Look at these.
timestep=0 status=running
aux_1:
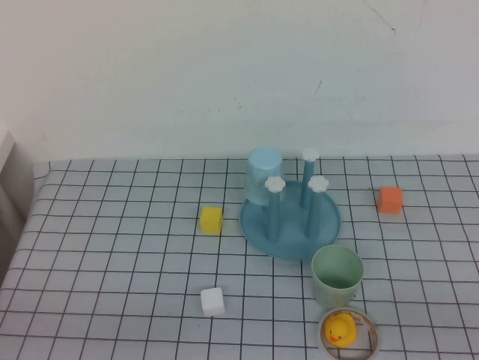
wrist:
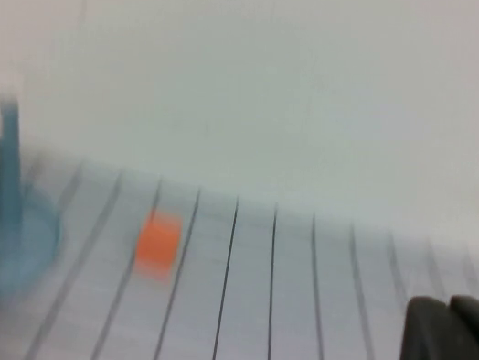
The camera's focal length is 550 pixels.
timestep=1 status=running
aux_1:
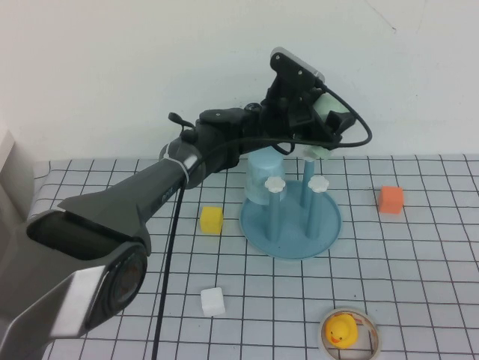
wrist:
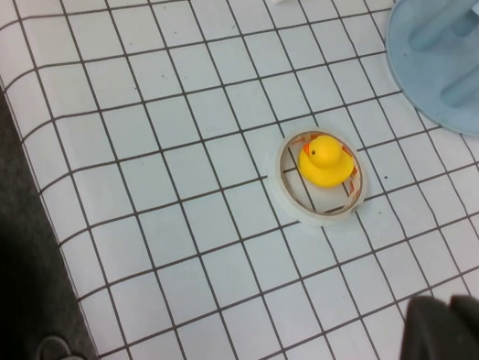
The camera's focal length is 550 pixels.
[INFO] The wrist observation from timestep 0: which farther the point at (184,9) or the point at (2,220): point at (184,9)
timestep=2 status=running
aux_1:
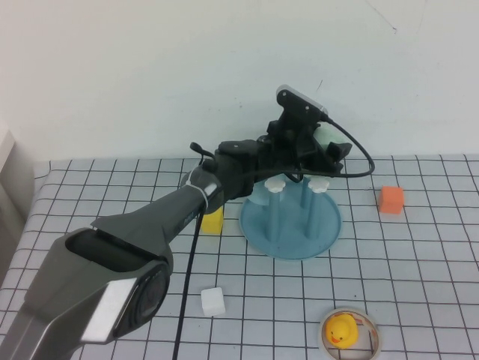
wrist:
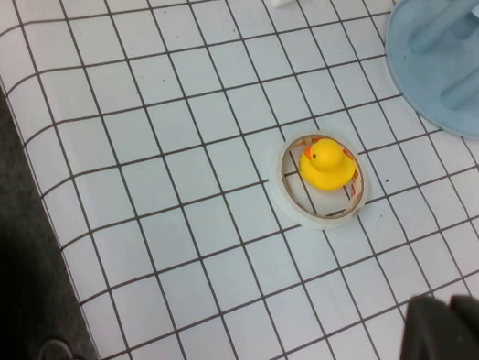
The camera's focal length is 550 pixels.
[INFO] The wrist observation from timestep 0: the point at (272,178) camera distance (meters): 0.676
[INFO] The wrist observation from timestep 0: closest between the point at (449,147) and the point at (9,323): point at (9,323)
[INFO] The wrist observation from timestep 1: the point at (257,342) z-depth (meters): 0.441
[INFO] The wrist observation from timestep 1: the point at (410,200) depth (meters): 0.537
